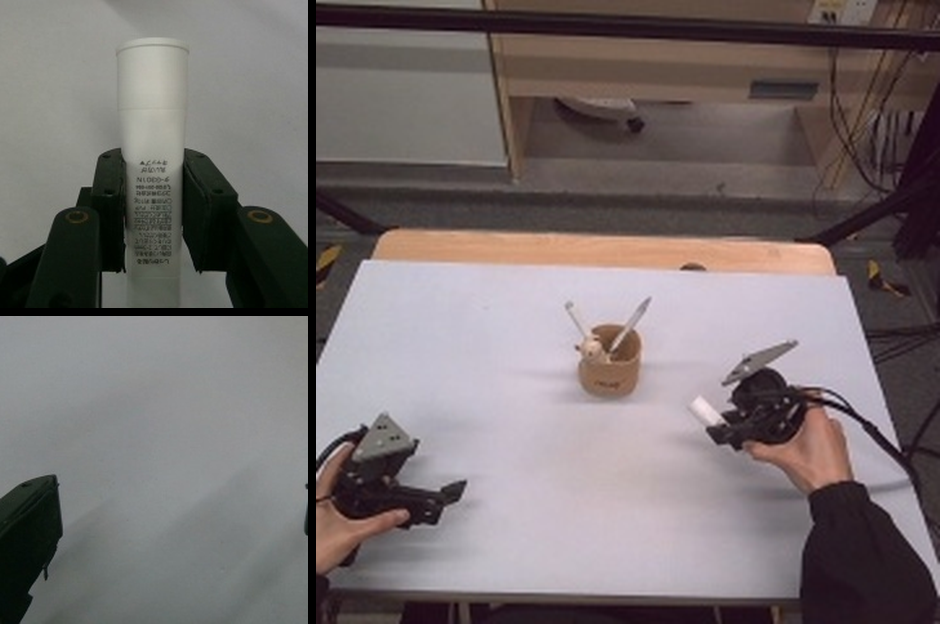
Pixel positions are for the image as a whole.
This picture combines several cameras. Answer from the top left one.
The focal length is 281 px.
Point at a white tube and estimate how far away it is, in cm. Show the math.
Position in the image: (152, 128)
Edges: (126, 172), (182, 172)
Size in the image = 182 - 126 = 56 px
True size ≈ 1.6 cm
Depth = focal length × true size / size in the image = 281 × 1.6 / 56 = 8.0 cm
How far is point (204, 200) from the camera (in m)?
0.068
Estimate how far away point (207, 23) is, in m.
0.173
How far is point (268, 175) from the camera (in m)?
0.148
